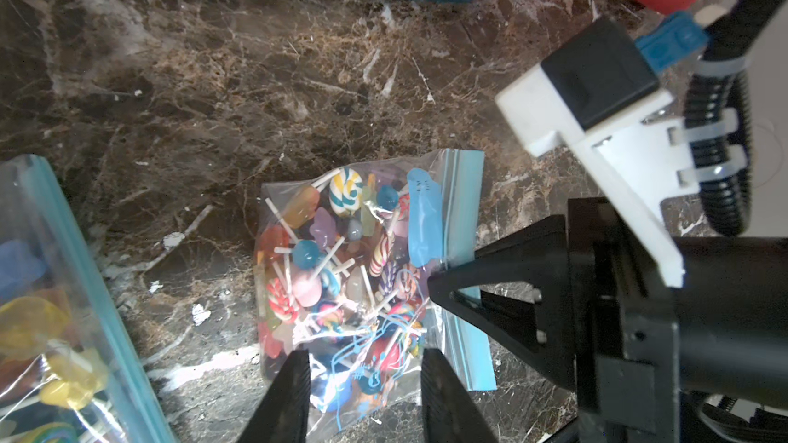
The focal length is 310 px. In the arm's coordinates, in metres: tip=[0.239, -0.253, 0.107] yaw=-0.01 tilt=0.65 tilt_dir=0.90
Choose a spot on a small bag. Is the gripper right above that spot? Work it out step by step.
Small bag: at (357, 261)
Spot straight below the gripper: (306, 302)
Offset right in the picture ≈ 0.030 m
Offset up in the picture ≈ 0.016 m
Picture right, in the arm's axes = (cos(yaw), sin(yaw)) = (cos(-0.01), sin(-0.01)) = (1.000, -0.010)
Picture up, in the arm's axes = (-sin(yaw), cos(yaw)) = (0.010, 1.000)
Move = offset right × picture right + offset up × picture up = 0.030 × (1.000, -0.010) + 0.016 × (0.010, 1.000) = (0.030, 0.016) m
Target = tip + move = (0.239, -0.253) + (0.030, 0.016) = (0.269, -0.237) m
Length of the move = √(0.030² + 0.016²) = 0.034 m
Lined up (within 0.02 m)? 0.034 ≥ 0.02, so no
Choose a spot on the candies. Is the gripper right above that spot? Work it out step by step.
Candies: at (347, 199)
Spot straight below the gripper: (306, 302)
Offset right in the picture ≈ 0.023 m
Offset up in the picture ≈ 0.049 m
Picture right, in the arm's axes = (cos(yaw), sin(yaw)) = (cos(-0.01), sin(-0.01)) = (1.000, -0.010)
Picture up, in the arm's axes = (-sin(yaw), cos(yaw)) = (0.010, 1.000)
Move = offset right × picture right + offset up × picture up = 0.023 × (1.000, -0.010) + 0.049 × (0.010, 1.000) = (0.023, 0.049) m
Target = tip + move = (0.239, -0.253) + (0.023, 0.049) = (0.262, -0.204) m
Length of the move = √(0.023² + 0.049²) = 0.054 m
Lined up (within 0.02 m)? 0.054 ≥ 0.02, so no
